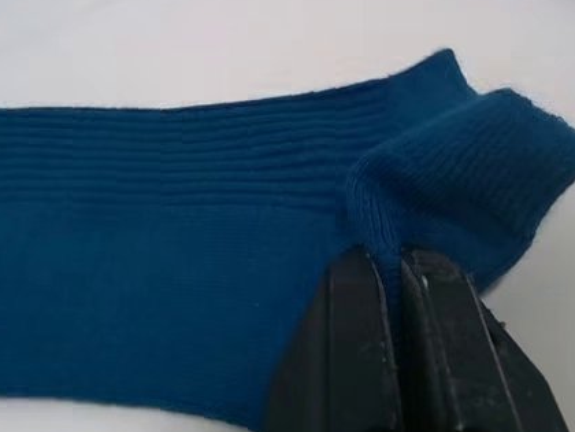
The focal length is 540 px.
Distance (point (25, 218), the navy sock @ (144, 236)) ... 29 millimetres
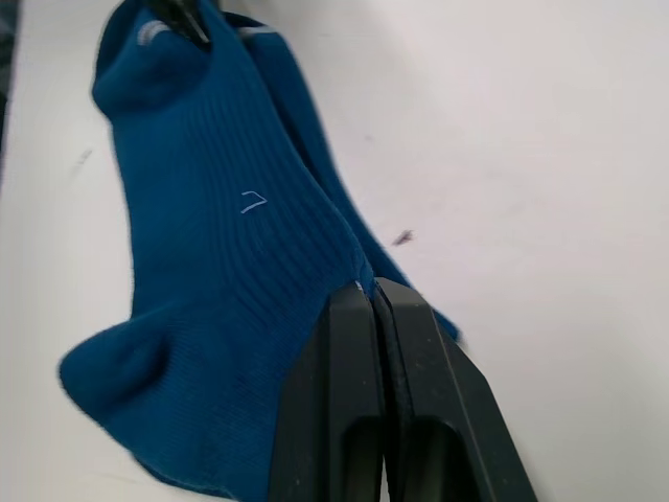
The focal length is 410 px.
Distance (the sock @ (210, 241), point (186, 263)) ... 12 millimetres
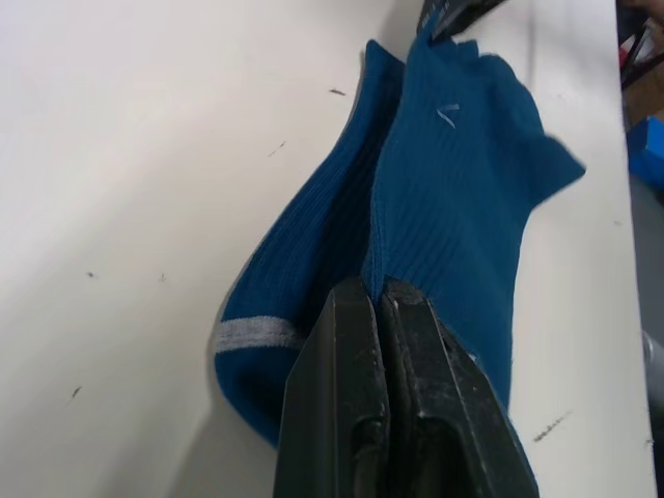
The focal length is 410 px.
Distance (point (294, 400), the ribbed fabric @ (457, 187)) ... 110 millimetres
